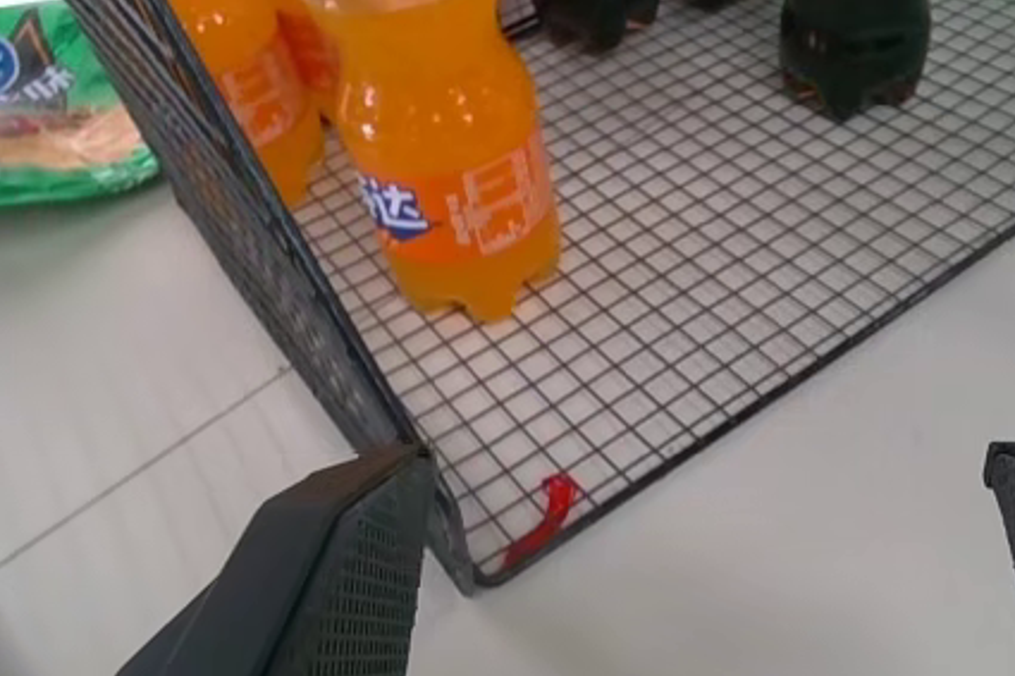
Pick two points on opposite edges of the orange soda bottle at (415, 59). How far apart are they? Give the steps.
Actual size: about 4.9 cm
Edge pixels: (338, 78), (503, 38)
Size in the image = sqrt((503 - 338)^2 + (78 - 38)^2) = 170 px
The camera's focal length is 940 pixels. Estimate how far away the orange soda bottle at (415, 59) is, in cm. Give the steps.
Distance = focal length * actual size / size in the image = 940 * 4.9 / 170 = 27.1 cm
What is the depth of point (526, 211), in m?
0.30
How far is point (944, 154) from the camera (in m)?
0.36
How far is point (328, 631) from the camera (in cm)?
7.2
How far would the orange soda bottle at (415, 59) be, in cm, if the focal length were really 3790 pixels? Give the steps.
Distance = focal length * actual size / size in the image = 3790 * 4.9 / 170 = 109.2 cm
